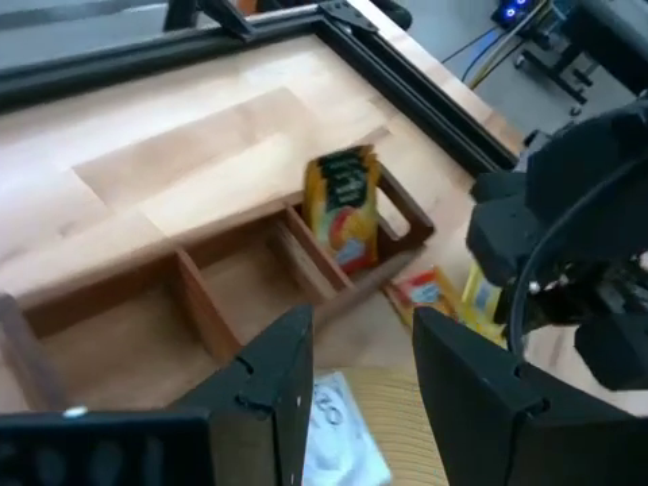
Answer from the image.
Which object has the greater depth, the point at (x=85, y=407) or the point at (x=590, y=103)?
Answer:
the point at (x=590, y=103)
How far away does the point at (x=357, y=402) sit from the point where this was shot?
Answer:
about 27.2 cm
Compare the point at (x=628, y=240) with the point at (x=475, y=104): which one is closer to the camera?
Answer:
the point at (x=628, y=240)
What depth would a depth sensor at the camera report for the point at (x=280, y=320)?
Answer:
about 9.6 cm
From the viewpoint of this shot, is the point at (x=536, y=336) under 17 cm away? (yes/no)
Answer:
no
